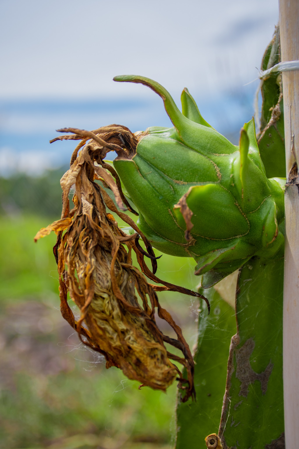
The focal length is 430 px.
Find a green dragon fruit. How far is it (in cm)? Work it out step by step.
Location: (201, 190)
Endpoints: (115, 77), (264, 256)
Apparent size = sqrt((264 - 115)**2 + (256 - 77)**2) = 233 px
Physical size ~ 12.0 cm
Distance = focal length * physical size / apparent size = 430 * 12.0 / 233 = 22.1 cm
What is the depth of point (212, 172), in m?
0.217
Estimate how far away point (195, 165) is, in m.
0.218
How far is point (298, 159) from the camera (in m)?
0.209
